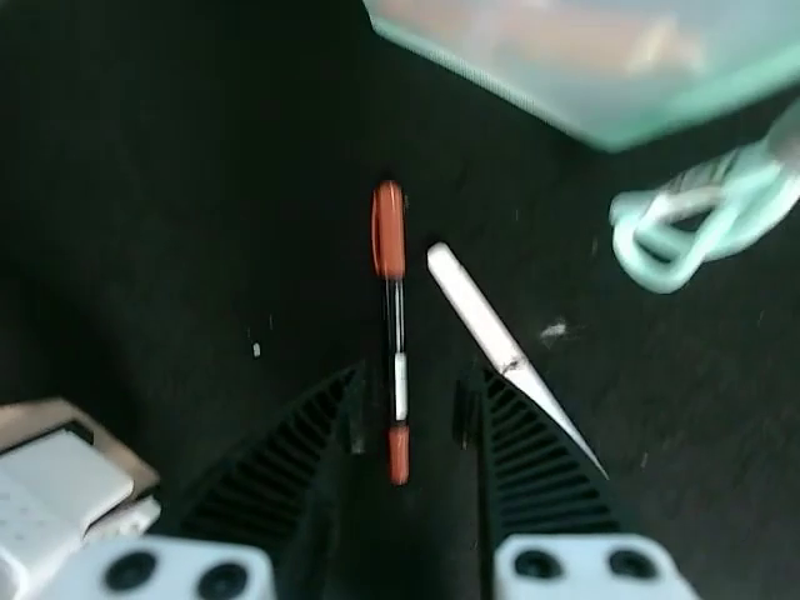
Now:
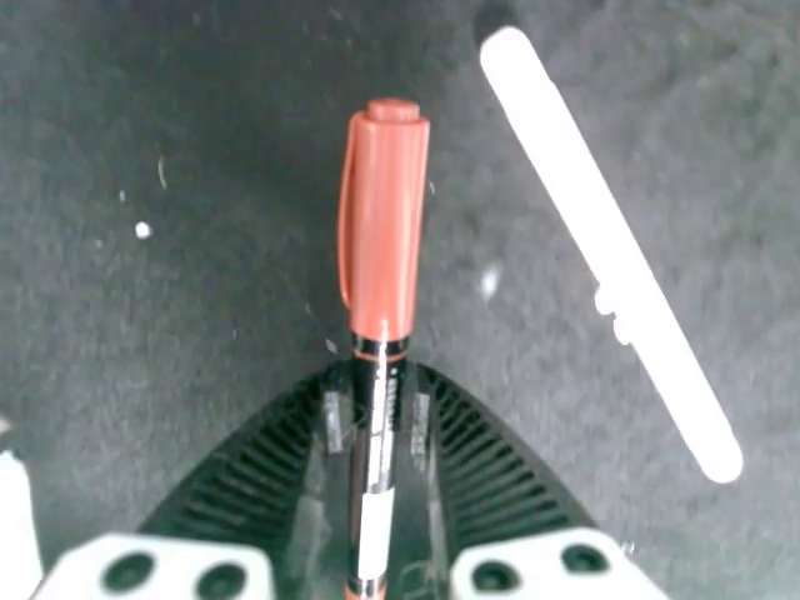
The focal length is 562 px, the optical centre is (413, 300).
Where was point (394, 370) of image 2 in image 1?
[387, 407]
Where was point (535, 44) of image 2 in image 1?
[454, 251]
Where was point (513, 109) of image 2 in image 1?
[446, 282]
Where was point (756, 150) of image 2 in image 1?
[575, 298]
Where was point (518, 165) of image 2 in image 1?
[452, 309]
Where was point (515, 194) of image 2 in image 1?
[453, 324]
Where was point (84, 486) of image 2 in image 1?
hidden
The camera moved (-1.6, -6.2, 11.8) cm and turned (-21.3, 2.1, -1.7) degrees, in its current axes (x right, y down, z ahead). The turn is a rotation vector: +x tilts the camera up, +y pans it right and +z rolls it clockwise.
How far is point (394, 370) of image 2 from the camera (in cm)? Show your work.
In image 1: (387, 407)
Lens distortion: small
With the camera's turn undone = (387, 407) rotated by (21.3, -2.1, 1.7) degrees = (366, 195)
Parallax in y = 195 - 370 = -175 px
Pixels from centre = 195 - 300 = -105 px
Depth = (focal length * move down - pixels from centre * move ahead) / parallax = (562 * (-6.2) - (-105) * 11.8) / (-175) = (-3484.4 - (-1239)) / (-175) = -2245.4 / (-175) = 12.8 cm
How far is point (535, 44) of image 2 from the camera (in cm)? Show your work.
In image 1: (454, 251)
Lens distortion: small
With the camera's turn undone = (454, 251) rotated by (21.3, -2.1, 1.7) degrees = (441, 24)
Parallax in x = 441 - 535 = -94 px
Pixels from centre = 441 - 413 = 28 px
Depth = (focal length * move right - pixels from centre * move ahead) / parallax = (562 * (-1.6) - 28 * 11.8) / (-94) = (-899.2 - 330.4) / (-94) = -1229.6 / (-94) = 13.1 cm
